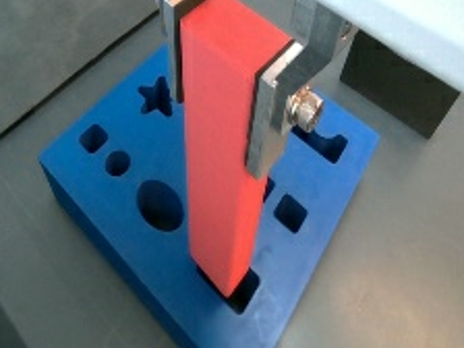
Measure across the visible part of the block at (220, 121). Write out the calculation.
Physical size ≈ 13.6 cm
Edge pixels: (197, 261), (240, 3)
Size in the image = √((240 - 197)² + (261 - 3)²) = 262 px
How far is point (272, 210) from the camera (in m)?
0.268
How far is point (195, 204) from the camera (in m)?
0.190
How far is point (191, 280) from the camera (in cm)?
23.8
